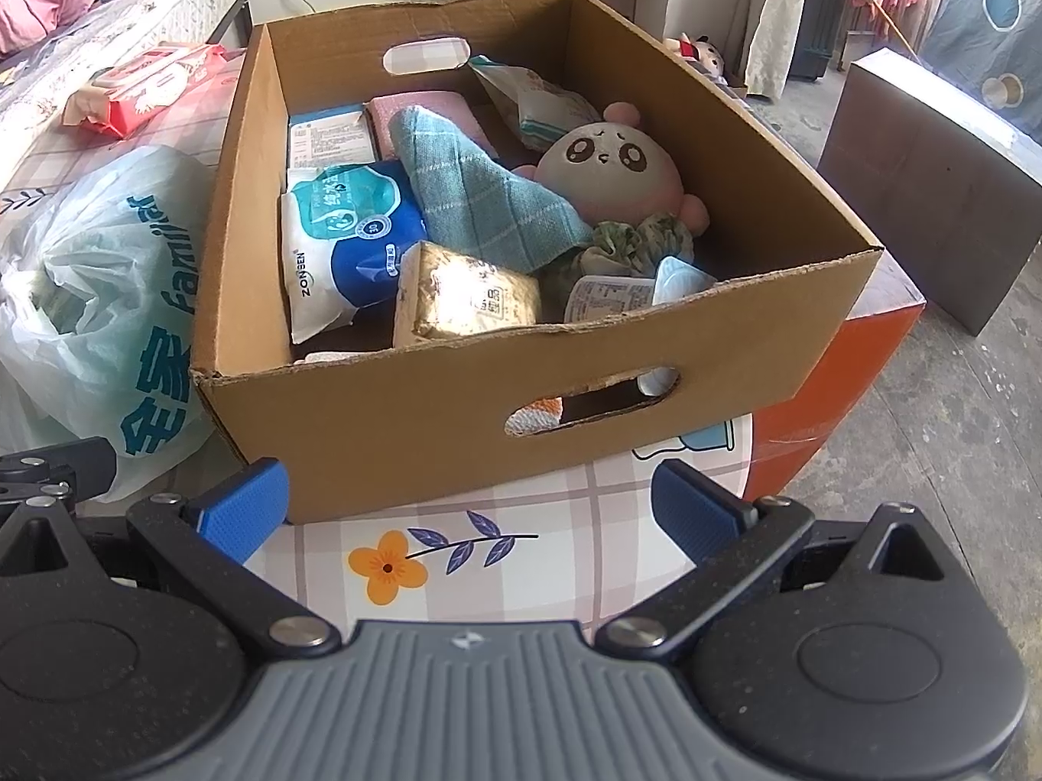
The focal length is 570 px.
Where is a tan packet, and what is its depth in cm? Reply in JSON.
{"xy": [468, 305], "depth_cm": 28.3}
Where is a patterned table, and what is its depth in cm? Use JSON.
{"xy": [567, 500], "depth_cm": 28.0}
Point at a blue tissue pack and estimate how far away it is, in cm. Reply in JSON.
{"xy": [345, 247], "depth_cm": 31.8}
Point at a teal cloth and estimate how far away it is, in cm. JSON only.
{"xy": [483, 194], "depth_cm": 34.3}
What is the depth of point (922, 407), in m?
0.83
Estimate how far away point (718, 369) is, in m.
0.24
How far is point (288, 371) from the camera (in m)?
0.18
